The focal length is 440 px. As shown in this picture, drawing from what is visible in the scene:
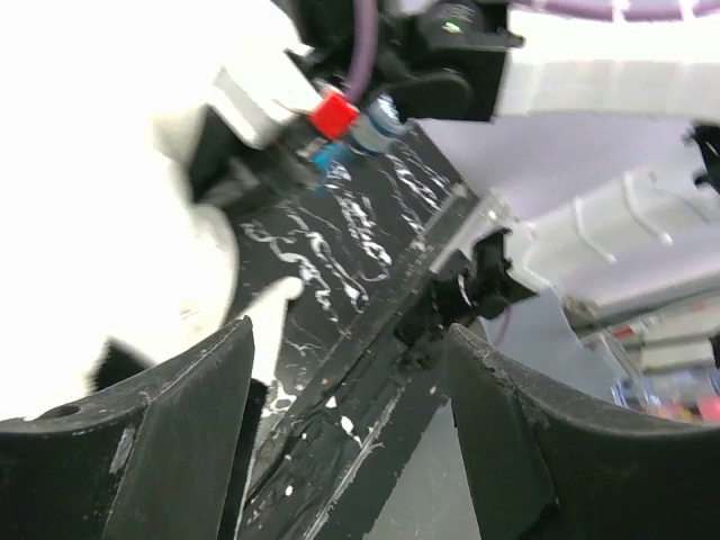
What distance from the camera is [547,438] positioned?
6.5 centimetres

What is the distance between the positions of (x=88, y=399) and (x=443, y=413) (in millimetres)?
520

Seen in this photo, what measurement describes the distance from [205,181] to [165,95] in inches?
2.30

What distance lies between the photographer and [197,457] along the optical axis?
95mm

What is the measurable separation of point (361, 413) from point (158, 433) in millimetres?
429

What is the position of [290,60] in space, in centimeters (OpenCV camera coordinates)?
(-3.2, -11.1, 22.8)

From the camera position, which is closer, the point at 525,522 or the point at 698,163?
the point at 525,522

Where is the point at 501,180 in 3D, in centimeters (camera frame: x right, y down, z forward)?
(26.4, -16.3, 77.8)

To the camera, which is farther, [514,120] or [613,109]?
[514,120]

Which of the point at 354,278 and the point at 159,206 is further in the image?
the point at 354,278

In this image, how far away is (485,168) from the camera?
777 millimetres

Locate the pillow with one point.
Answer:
(101,191)

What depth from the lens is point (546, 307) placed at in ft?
2.521

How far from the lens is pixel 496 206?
78.5 centimetres

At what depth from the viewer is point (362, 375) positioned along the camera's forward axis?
503 mm

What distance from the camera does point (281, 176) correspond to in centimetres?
26.9

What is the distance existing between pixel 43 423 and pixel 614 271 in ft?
2.833

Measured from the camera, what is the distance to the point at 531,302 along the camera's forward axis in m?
0.747
